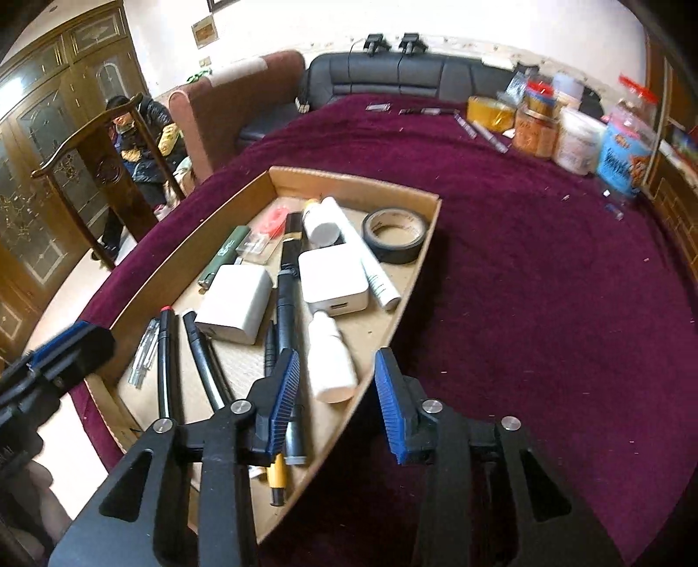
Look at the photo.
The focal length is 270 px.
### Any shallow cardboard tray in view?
Yes

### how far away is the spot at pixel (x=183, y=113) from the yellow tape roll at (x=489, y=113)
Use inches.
48.8

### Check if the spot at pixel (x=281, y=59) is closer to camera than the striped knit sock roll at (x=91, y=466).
Striped knit sock roll not found

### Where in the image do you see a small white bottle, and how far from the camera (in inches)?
(x=329, y=355), 6.1 inches

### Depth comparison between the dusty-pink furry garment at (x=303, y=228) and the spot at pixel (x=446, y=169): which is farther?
Dusty-pink furry garment not found

